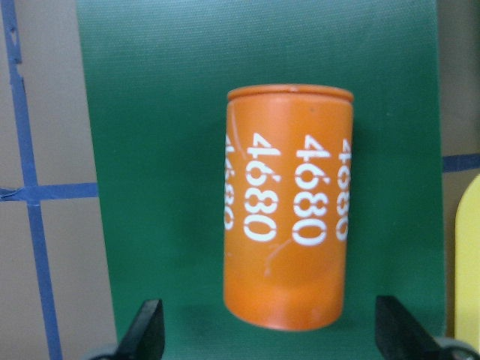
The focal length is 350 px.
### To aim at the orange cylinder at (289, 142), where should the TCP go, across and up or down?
right: 4 mm, up: 75 mm

